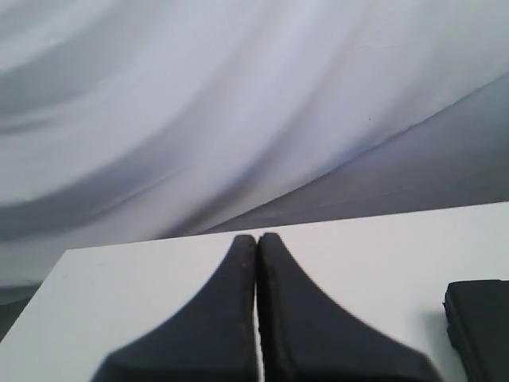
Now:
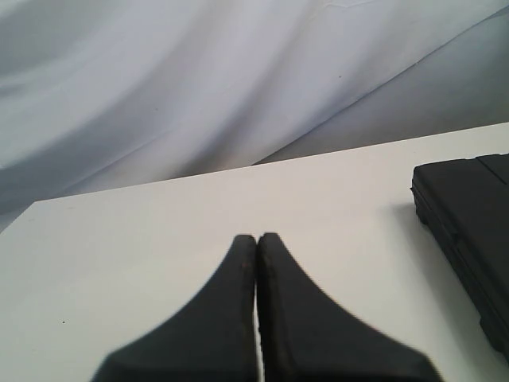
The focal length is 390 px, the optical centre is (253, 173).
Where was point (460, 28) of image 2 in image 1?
[499, 72]
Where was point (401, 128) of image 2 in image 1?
[429, 167]
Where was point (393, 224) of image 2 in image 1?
[423, 341]
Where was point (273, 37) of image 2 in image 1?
[301, 80]
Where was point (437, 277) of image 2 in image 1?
out of view
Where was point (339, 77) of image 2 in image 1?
[368, 119]
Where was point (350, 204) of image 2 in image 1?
[379, 303]
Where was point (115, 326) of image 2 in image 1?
out of view
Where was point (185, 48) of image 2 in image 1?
[210, 89]
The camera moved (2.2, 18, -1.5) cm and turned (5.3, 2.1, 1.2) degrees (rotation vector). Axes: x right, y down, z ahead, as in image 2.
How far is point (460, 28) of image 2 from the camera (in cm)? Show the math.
Same point in image 1: (499, 72)
Lens distortion: small
Without the rotation = (499, 72) rotated by (-5.3, -2.1, -1.2) degrees = (473, 107)
Shift in y = 107 − 28 = 79 px
Pixels from centre = 107 − 173 = -66 px
Depth = (focal length × move down − pixels from centre × move ahead) ÷ shift = (390 × 18 − (-66) × (-1.5)) ÷ 79 = (7020 − 99) ÷ 79 = 6921 ÷ 79 = 87.6 cm
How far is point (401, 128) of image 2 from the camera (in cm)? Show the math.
Same point in image 1: (429, 167)
Lens distortion: small
Without the rotation = (429, 167) rotated by (-5.3, -2.1, -1.2) degrees = (413, 199)
Shift in y = 199 − 128 = 71 px
Pixels from centre = 199 − 173 = 26 px
Depth = (focal length × move down − pixels from centre × move ahead) ÷ shift = (390 × 18 − 26 × (-1.5)) ÷ 71 = (7020 − (-39)) ÷ 71 = 7059 ÷ 71 = 99.4 cm
